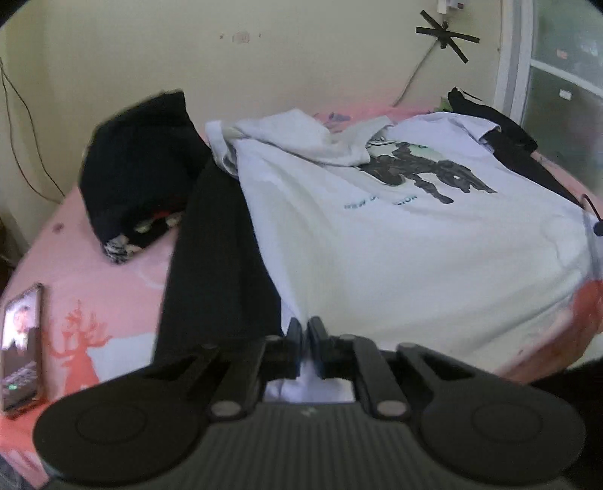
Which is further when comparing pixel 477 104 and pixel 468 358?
pixel 477 104

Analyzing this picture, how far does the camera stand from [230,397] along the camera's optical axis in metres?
0.06

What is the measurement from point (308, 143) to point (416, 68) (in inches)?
18.13

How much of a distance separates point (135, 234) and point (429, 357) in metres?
0.26

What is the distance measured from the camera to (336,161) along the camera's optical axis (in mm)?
358

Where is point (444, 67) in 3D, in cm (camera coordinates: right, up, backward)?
(36.3, 50.7, -55.2)

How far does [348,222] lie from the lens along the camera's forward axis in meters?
0.25

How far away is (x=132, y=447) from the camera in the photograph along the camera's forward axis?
4.0 centimetres

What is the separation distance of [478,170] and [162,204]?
1.356ft

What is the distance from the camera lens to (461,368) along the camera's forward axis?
0.234 ft

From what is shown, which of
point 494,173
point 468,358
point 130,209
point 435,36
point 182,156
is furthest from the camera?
point 435,36

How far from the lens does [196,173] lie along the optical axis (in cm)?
29.1

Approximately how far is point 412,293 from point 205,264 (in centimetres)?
15.5

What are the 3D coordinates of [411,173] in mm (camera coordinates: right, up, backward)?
(136, 111, -337)

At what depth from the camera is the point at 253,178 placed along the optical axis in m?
0.28

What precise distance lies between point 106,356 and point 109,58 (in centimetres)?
56.5

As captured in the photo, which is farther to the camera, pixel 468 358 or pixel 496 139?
pixel 496 139

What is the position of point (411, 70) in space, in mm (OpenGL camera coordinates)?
(257, 466, -548)

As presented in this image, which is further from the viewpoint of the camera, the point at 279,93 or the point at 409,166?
the point at 279,93

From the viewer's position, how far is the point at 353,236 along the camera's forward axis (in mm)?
235

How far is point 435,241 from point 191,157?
10.53 inches

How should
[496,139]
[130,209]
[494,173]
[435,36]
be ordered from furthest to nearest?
[435,36] → [496,139] → [494,173] → [130,209]

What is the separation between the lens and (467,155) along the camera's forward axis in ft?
1.26
